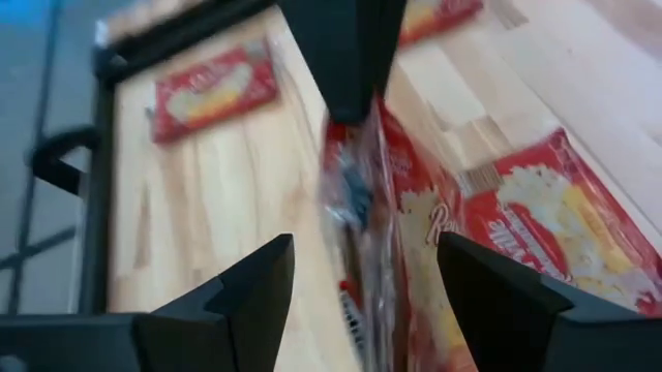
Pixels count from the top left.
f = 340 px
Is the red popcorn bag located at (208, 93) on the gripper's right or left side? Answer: Left
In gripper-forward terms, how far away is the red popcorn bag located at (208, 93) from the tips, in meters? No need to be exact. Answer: 0.32 meters
